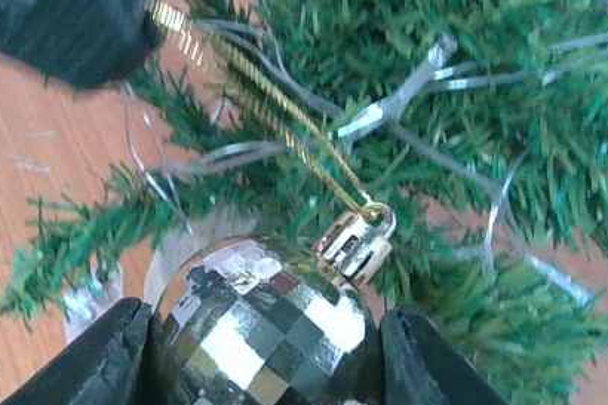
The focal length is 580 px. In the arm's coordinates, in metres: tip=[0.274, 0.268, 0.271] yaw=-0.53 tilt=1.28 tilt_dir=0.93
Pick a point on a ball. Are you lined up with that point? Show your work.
Ball: pixel (267, 368)
Spot straight below the gripper: (270, 325)
Offset right in the picture ≈ -0.005 m
Offset up in the picture ≈ -0.012 m
Picture right, in the arm's axes = (cos(yaw), sin(yaw)) = (cos(-0.53), sin(-0.53)) = (0.863, -0.506)
Picture up, in the arm's axes = (-sin(yaw), cos(yaw)) = (0.506, 0.863)
Move = offset right * picture right + offset up * picture up = -0.005 * (0.863, -0.506) + (-0.012) * (0.506, 0.863) = (-0.010, -0.008) m
Goal = tip + move = (0.274, 0.268) + (-0.010, -0.008) = (0.264, 0.260) m
Length of the move = sqrt((-0.010)^2 + (-0.008)^2) = 0.013 m
Lined up (within 0.02 m)? 0.013 < 0.02, so yes
